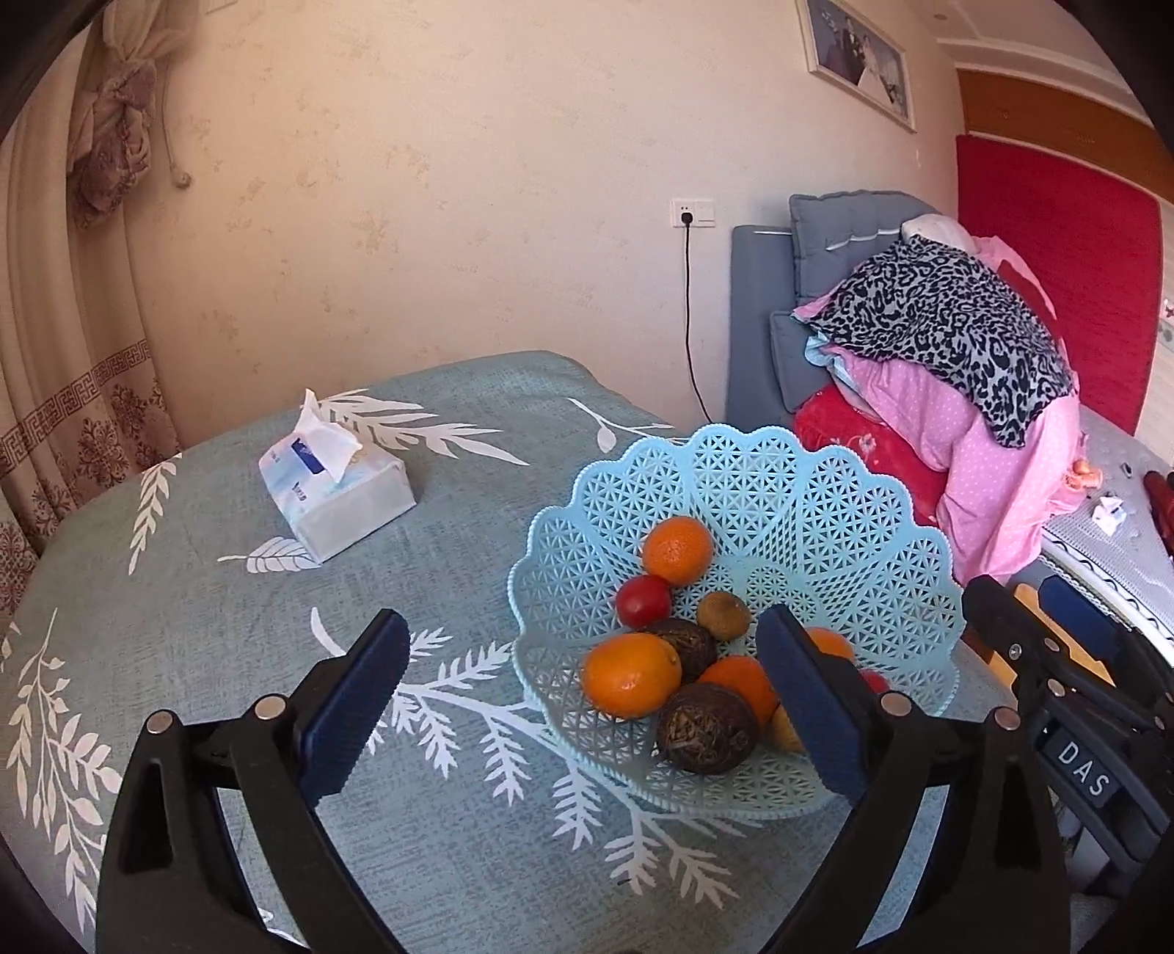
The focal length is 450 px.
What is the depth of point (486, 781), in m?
0.165
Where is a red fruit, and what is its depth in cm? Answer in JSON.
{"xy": [643, 600], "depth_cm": 21.9}
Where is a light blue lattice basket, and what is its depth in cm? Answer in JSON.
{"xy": [830, 506], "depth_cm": 23.8}
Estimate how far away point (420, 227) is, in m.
0.886
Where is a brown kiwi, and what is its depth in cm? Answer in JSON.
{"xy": [723, 615], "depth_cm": 20.6}
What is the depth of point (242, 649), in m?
0.211
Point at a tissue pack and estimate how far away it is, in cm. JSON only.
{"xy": [334, 484], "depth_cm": 27.2}
